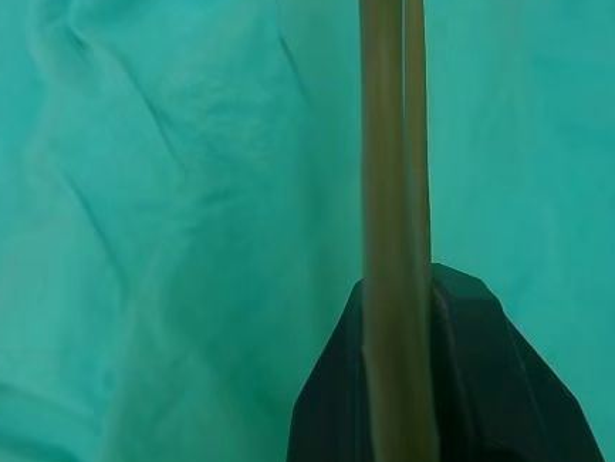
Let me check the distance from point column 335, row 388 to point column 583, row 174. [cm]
Roughly 12.6 cm in a straight line.

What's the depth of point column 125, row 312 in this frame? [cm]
14.9 cm, roughly.

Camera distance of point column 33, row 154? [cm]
Roughly 18.3 cm from the viewpoint.

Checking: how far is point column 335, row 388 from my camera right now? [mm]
It's about 67 mm away.

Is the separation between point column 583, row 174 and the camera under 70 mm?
No.

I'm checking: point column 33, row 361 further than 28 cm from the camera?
No.

